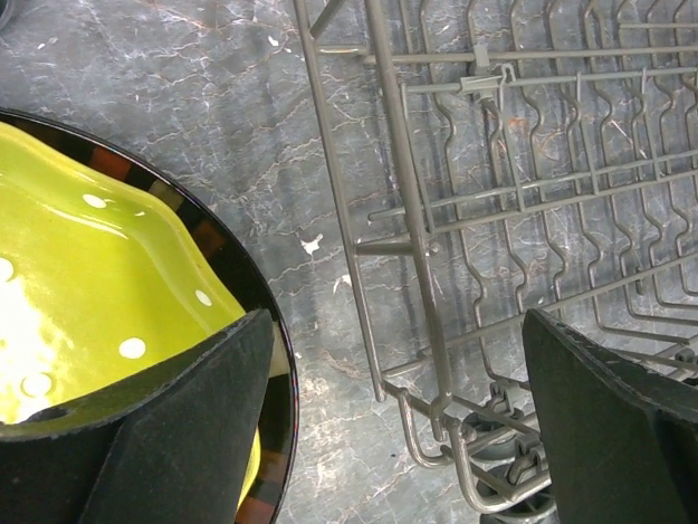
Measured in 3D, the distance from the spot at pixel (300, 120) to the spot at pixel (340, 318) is 9 cm.
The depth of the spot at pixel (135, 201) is 17 cm.
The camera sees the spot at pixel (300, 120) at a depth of 22 cm.
